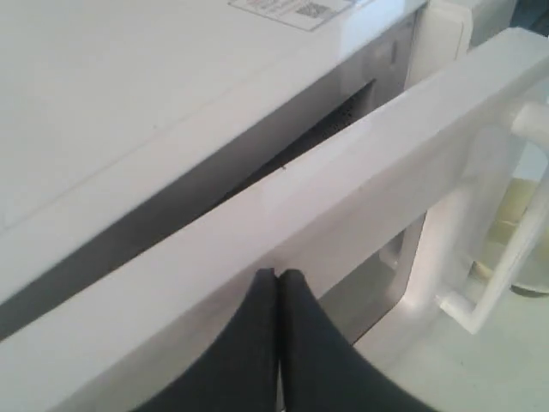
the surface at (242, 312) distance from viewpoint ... 0.09 metres.
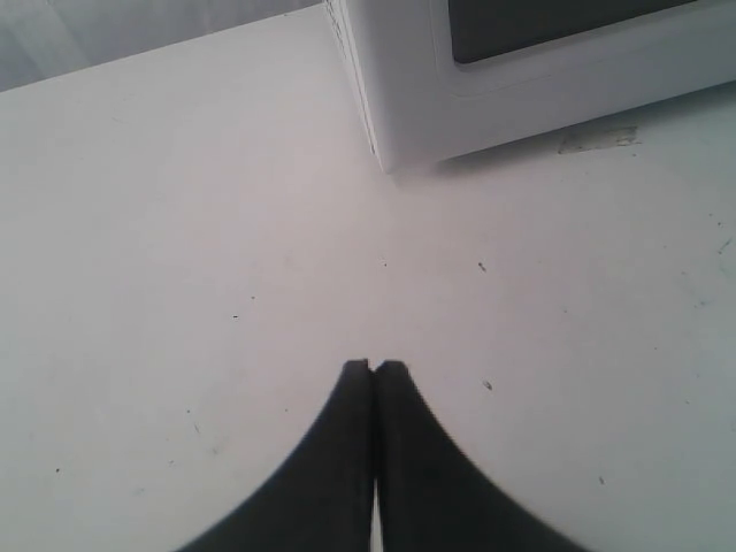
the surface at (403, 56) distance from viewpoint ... 0.30 metres.
